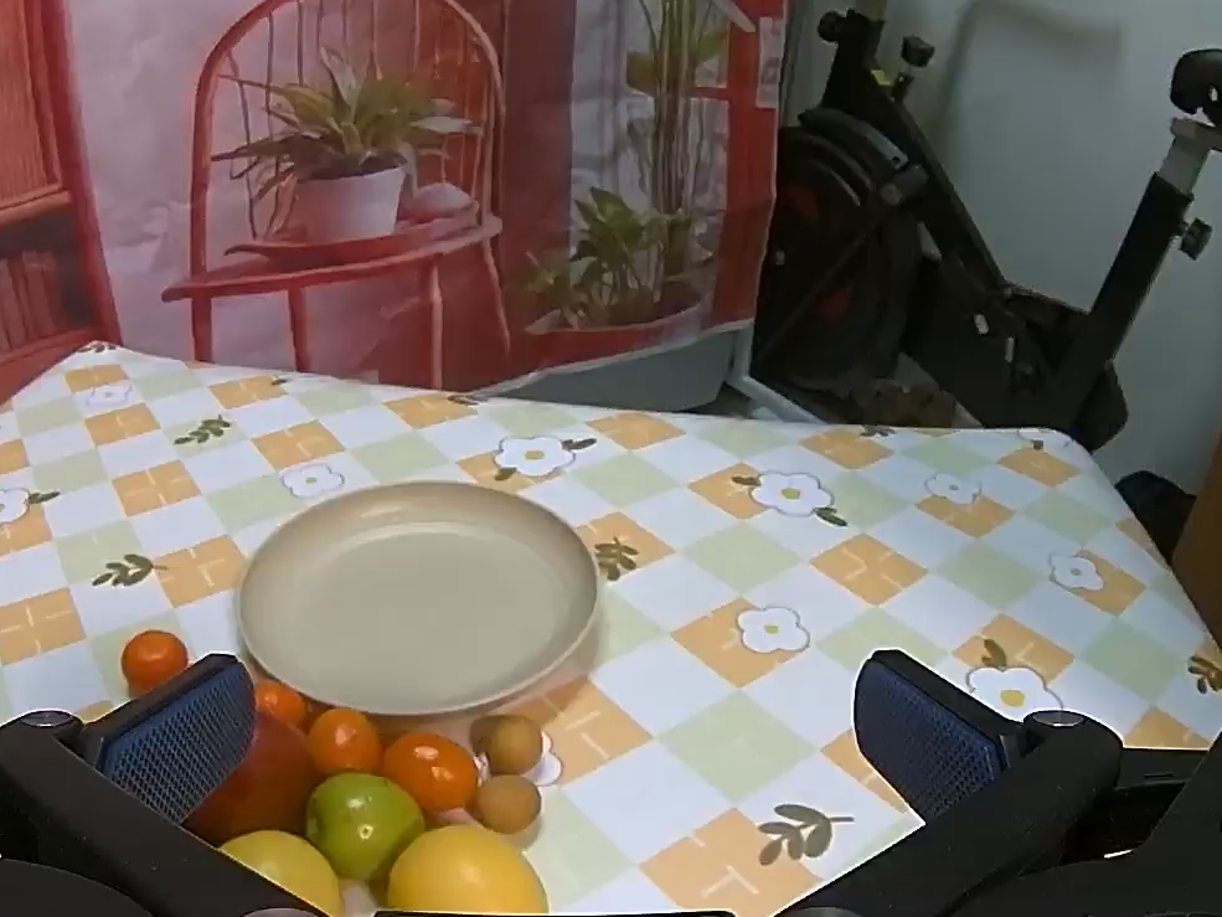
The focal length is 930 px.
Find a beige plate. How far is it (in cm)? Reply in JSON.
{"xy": [407, 597], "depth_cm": 51.3}
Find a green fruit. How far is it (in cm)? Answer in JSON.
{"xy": [365, 822], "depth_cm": 34.1}
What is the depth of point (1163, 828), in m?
0.060
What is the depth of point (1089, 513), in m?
0.586
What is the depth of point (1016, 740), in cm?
8.8
